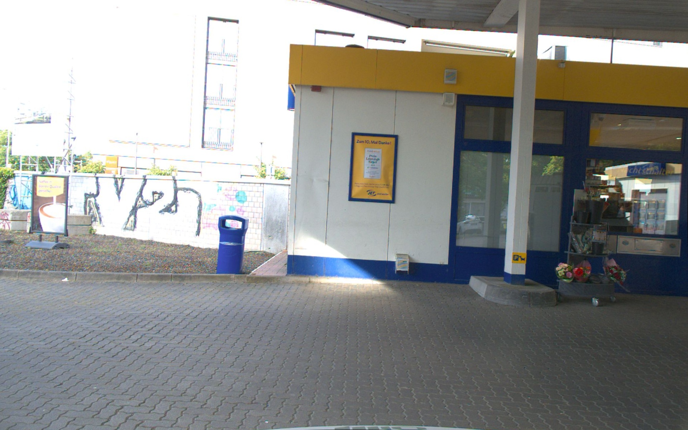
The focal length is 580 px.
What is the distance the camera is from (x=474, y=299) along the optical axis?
802 cm

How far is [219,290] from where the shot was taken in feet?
28.1

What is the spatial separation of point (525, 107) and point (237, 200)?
8377 millimetres

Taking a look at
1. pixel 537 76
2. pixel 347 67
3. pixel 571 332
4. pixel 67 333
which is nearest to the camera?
pixel 67 333

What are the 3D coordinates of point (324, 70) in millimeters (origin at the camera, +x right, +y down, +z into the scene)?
(-400, -2124, 9130)

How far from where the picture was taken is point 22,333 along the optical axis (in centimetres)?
607

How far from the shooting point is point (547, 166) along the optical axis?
30.7ft

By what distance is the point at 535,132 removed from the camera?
30.6 feet

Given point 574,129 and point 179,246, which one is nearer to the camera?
point 574,129

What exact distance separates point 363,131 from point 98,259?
560 cm

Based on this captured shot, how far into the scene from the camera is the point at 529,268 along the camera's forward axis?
30.4ft

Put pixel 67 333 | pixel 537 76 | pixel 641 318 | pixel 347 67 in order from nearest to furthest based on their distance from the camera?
pixel 67 333, pixel 641 318, pixel 537 76, pixel 347 67

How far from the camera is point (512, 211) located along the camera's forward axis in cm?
865

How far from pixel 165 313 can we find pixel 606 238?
21.3 ft

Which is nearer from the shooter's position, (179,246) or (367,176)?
(367,176)

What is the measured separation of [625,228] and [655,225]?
49.6 inches

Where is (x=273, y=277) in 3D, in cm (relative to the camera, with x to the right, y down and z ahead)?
(-121, 100, 914)

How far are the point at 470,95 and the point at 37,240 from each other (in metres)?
11.4

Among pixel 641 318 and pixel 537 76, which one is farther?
pixel 537 76

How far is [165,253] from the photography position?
1270 cm

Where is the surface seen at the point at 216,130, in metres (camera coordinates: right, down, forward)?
(-9.12, -5.28, 39.60)

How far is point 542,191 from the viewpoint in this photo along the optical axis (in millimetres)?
9313

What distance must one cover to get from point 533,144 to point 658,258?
9.82 ft
